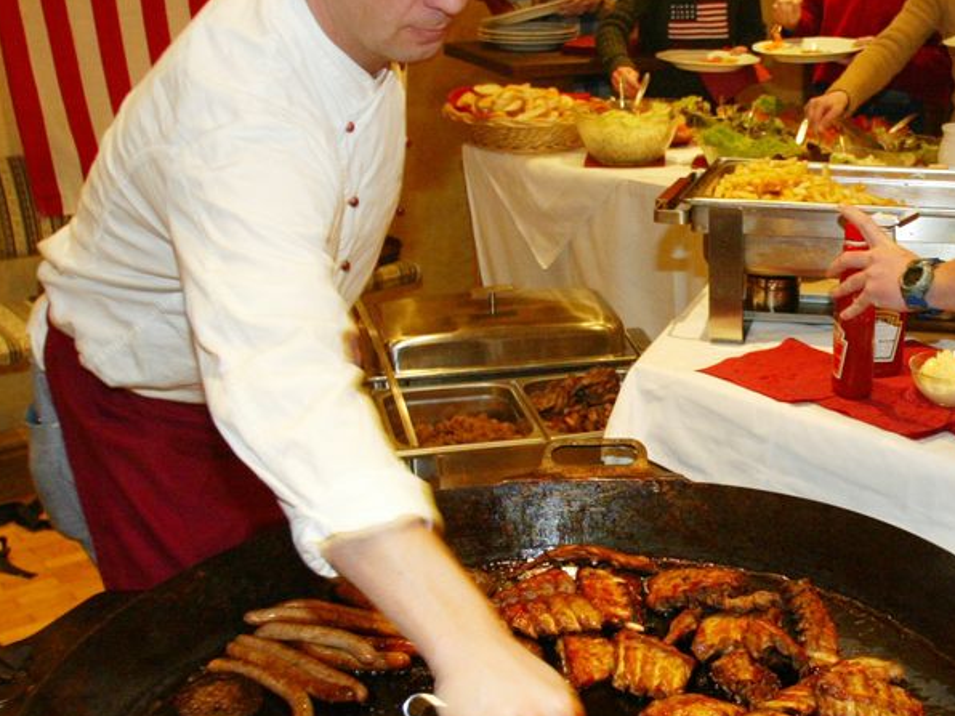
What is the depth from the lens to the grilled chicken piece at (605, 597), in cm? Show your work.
Edges: (589, 567), (636, 623)
Real size across the view ≈ 11.1 cm
Size in pixels = sqrt((636 - 589)^2 + (623 - 567)^2) = 73 px
Focal length ≈ 1330 px
Distance = focal length * real size / size in pixels = 1330 * 11.1 / 73 = 202.2 cm
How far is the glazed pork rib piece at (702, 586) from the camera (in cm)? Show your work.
Edges: (644, 592), (748, 579)
Real size across the view ≈ 16.0 cm
Size in pixels = sqrt((748 - 644)^2 + (592 - 579)^2) = 105 px
Distance = focal length * real size / size in pixels = 1330 * 16.0 / 105 = 202.7 cm
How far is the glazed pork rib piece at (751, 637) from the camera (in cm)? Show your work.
Edges: (691, 642), (800, 648)
Real size across the view ≈ 15.6 cm
Size in pixels = sqrt((800 - 691)^2 + (648 - 642)^2) = 109 px
Distance = focal length * real size / size in pixels = 1330 * 15.6 / 109 = 190.3 cm
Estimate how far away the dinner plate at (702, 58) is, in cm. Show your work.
Edges: (658, 60), (758, 56)
Real size across the view ≈ 36.0 cm
Size in pixels = sqrt((758 - 658)^2 + (60 - 56)^2) = 100 px
Distance = focal length * real size / size in pixels = 1330 * 36.0 / 100 = 478.8 cm
